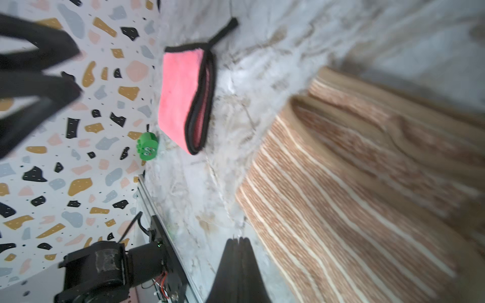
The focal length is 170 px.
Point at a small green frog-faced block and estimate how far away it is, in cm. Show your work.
Pixel: (147, 145)
Opposite edges: (147, 132), (147, 160)
Span in pixels = 160 - 132 = 28 px
True span: about 6.8 cm
Depth = focal length * true span / span in pixels = 170 * 6.8 / 28 = 41.3 cm
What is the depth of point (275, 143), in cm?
12.6
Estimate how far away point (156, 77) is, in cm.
45.2
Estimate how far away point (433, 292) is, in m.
0.070
